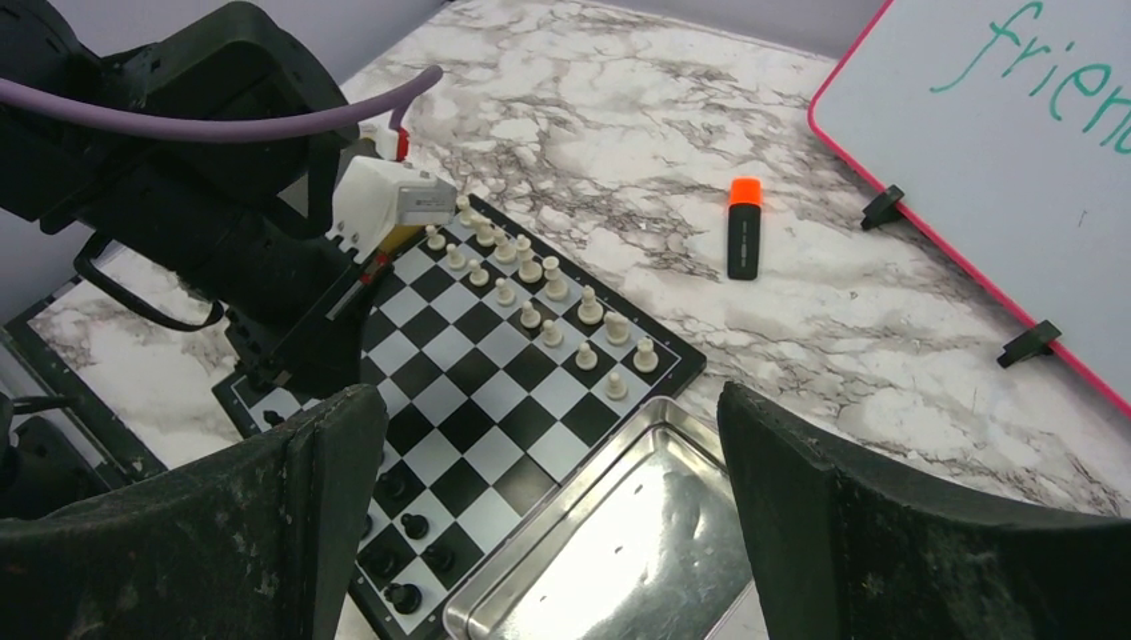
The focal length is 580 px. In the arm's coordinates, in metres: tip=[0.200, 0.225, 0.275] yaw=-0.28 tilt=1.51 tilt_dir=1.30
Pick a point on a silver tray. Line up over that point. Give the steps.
Silver tray: pixel (622, 566)
Where the gripper would land: (615, 603)
Error right in the image ≈ 0.005 m
Error up in the image ≈ 0.021 m
Image right, in the arm's axes = (cos(yaw), sin(yaw)) = (cos(-0.28), sin(-0.28)) = (0.961, -0.276)
Image up, in the arm's axes = (-sin(yaw), cos(yaw)) = (0.276, 0.961)
Move = error right * image right + error up * image up = 0.005 * (0.961, -0.276) + 0.021 * (0.276, 0.961) = (0.011, 0.019) m
Goal = tip + move = (0.200, 0.225) + (0.011, 0.019) = (0.211, 0.244) m
Length of the move = sqrt(0.011^2 + 0.019^2) = 0.022 m
Lined up before moving (within 0.02 m)? 0.022 >= 0.02, so no
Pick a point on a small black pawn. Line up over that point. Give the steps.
Small black pawn: pixel (402, 594)
Where the gripper would land: (615, 603)
Error right in the image ≈ -0.125 m
Error up in the image ≈ 0.003 m
Image right, in the arm's axes = (cos(yaw), sin(yaw)) = (cos(-0.28), sin(-0.28)) = (0.961, -0.276)
Image up, in the arm's axes = (-sin(yaw), cos(yaw)) = (0.276, 0.961)
Move = error right * image right + error up * image up = -0.125 * (0.961, -0.276) + 0.003 * (0.276, 0.961) = (-0.119, 0.037) m
Goal = tip + move = (0.200, 0.225) + (-0.119, 0.037) = (0.081, 0.262) m
Length of the move = sqrt((-0.119)^2 + 0.037^2) = 0.125 m
Lined up before moving (within 0.02 m)? 0.125 >= 0.02, so no
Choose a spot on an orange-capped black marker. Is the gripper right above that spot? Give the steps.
Orange-capped black marker: pixel (743, 212)
Where the gripper would land: (615, 603)
Error right in the image ≈ 0.126 m
Error up in the image ≈ 0.300 m
Image right, in the arm's axes = (cos(yaw), sin(yaw)) = (cos(-0.28), sin(-0.28)) = (0.961, -0.276)
Image up, in the arm's axes = (-sin(yaw), cos(yaw)) = (0.276, 0.961)
Move = error right * image right + error up * image up = 0.126 * (0.961, -0.276) + 0.300 * (0.276, 0.961) = (0.204, 0.254) m
Goal = tip + move = (0.200, 0.225) + (0.204, 0.254) = (0.404, 0.479) m
Length of the move = sqrt(0.204^2 + 0.254^2) = 0.326 m
Lined up (within 0.02 m)? 0.326 >= 0.02, so no
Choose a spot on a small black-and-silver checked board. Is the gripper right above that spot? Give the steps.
Small black-and-silver checked board: pixel (500, 412)
Where the gripper would land: (615, 603)
Error right in the image ≈ -0.076 m
Error up in the image ≈ 0.126 m
Image right, in the arm's axes = (cos(yaw), sin(yaw)) = (cos(-0.28), sin(-0.28)) = (0.961, -0.276)
Image up, in the arm's axes = (-sin(yaw), cos(yaw)) = (0.276, 0.961)
Move = error right * image right + error up * image up = -0.076 * (0.961, -0.276) + 0.126 * (0.276, 0.961) = (-0.038, 0.142) m
Goal = tip + move = (0.200, 0.225) + (-0.038, 0.142) = (0.162, 0.367) m
Length of the move = sqrt((-0.038)^2 + 0.142^2) = 0.147 m
Lined up (within 0.02 m)? 0.147 >= 0.02, so no
